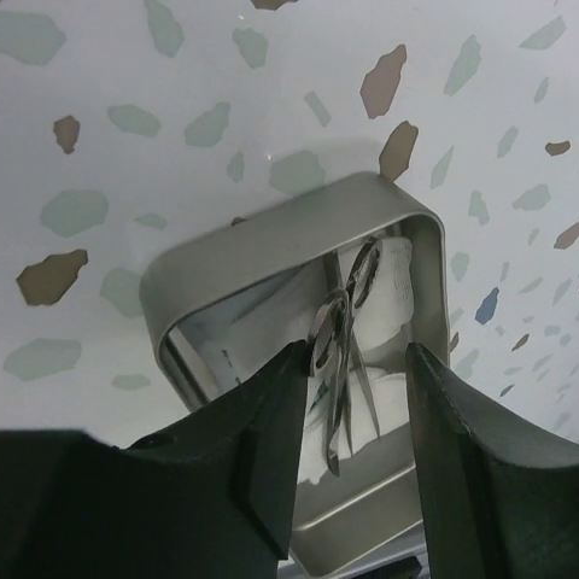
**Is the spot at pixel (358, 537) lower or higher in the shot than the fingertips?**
lower

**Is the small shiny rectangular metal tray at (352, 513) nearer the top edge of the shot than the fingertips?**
no

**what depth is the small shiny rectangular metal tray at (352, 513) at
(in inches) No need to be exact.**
11 in

